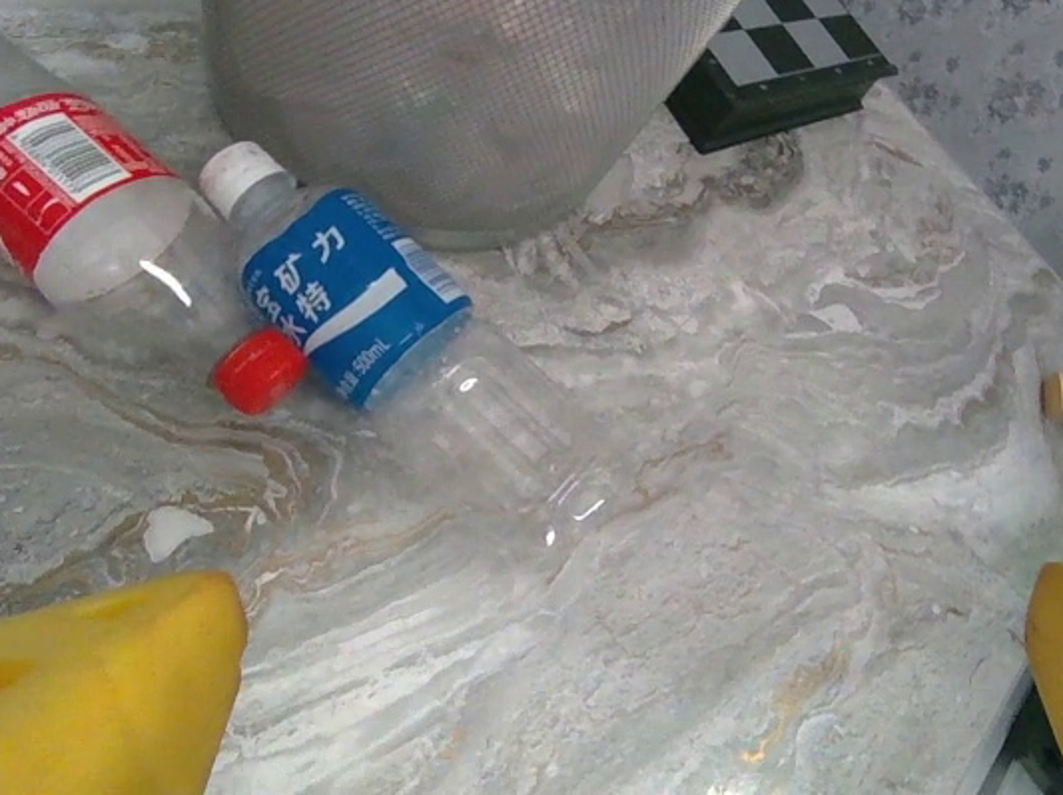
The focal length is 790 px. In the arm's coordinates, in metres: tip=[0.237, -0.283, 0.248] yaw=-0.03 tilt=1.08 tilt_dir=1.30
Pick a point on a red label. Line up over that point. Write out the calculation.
Red label: at (48, 152)
Where the gripper would land: (355, 752)
Error right in the image ≈ -0.143 m
Error up in the image ≈ 0.169 m
Image right, in the arm's axes = (cos(yaw), sin(yaw)) = (cos(-0.03), sin(-0.03)) = (1.000, -0.030)
Image up, in the arm's axes = (-sin(yaw), cos(yaw)) = (0.030, 1.000)
Move = error right * image right + error up * image up = -0.143 * (1.000, -0.030) + 0.169 * (0.030, 1.000) = (-0.138, 0.173) m
Target = tip + move = (0.237, -0.283) + (-0.138, 0.173) = (0.099, -0.110) m
Length of the move = sqrt((-0.138)^2 + 0.173^2) = 0.221 m
Lined up already (within 0.02 m)? 0.221 >= 0.02, so no
